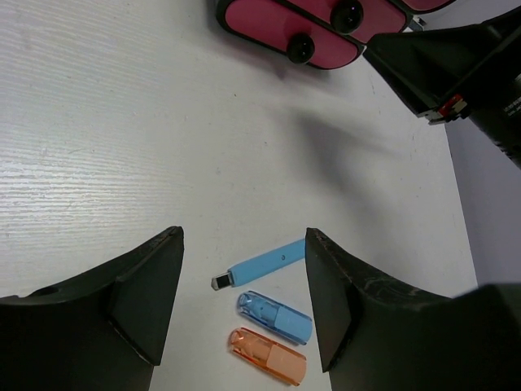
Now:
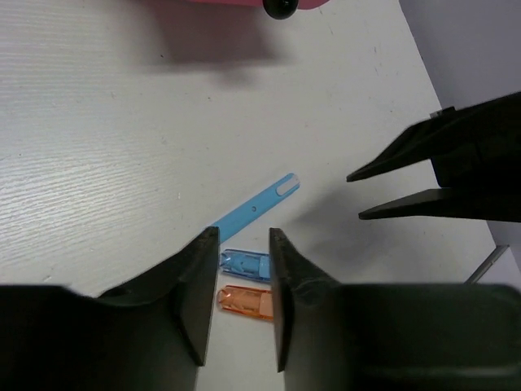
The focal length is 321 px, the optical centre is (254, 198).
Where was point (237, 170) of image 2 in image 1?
[275, 216]
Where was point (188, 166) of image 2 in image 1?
[233, 201]
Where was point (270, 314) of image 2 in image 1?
[276, 369]
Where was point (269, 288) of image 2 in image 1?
[279, 340]
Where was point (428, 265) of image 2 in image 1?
hidden
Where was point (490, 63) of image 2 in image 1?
[513, 176]
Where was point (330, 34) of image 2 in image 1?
[377, 113]
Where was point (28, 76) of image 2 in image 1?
[120, 83]
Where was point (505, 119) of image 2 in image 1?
moved
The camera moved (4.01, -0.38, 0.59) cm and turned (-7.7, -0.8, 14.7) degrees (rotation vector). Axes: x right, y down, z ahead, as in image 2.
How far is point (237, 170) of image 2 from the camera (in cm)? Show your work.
In image 1: (275, 216)
Lens distortion: small
Without the rotation = (275, 216) rotated by (7.7, 0.8, -14.7) degrees = (278, 167)
Disparity in x = 278 - 237 = 41 px
Pixels from centre = 278 - 254 = 24 px
Depth = (focal length * move right - pixels from centre * move ahead) / disparity = (321 * 4.01 - 24 * 0.59) / 41 = (1287.21 - 14.16) / 41 = 1273.05 / 41 = 31.0 cm
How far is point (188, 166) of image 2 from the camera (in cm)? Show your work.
In image 1: (233, 201)
Lens distortion: small
Without the rotation = (233, 201) rotated by (7.7, 0.8, -14.7) degrees = (233, 163)
Disparity in x = 233 - 188 = 45 px
Pixels from centre = 233 - 254 = -21 px
Depth = (focal length * move right - pixels from centre * move ahead) / disparity = (321 * 4.01 - (-21) * 0.59) / 45 = (1287.21 - (-12.39)) / 45 = 1299.6 / 45 = 28.9 cm
